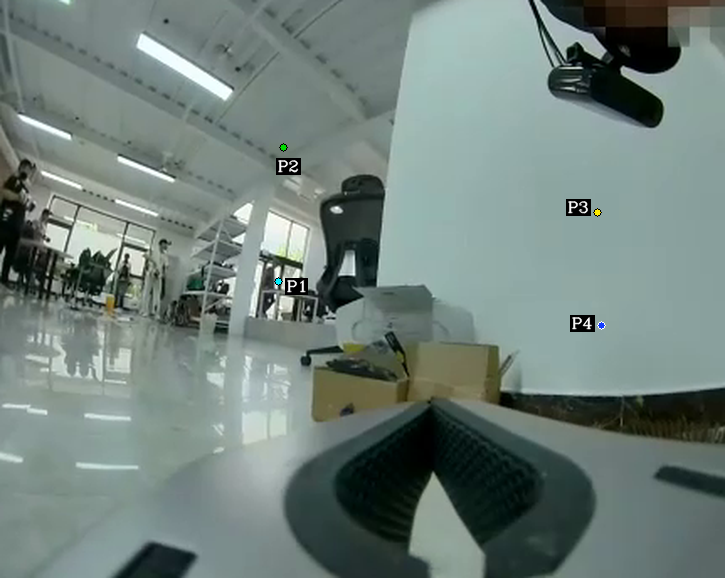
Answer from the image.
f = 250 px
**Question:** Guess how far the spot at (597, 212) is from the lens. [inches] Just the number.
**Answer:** 17.8

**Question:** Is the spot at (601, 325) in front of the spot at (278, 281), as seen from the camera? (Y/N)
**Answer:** Y

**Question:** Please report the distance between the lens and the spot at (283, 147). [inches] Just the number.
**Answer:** 150.8

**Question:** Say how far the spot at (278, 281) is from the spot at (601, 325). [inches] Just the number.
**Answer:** 217.1

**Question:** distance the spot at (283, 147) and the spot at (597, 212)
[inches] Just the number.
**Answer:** 173.7

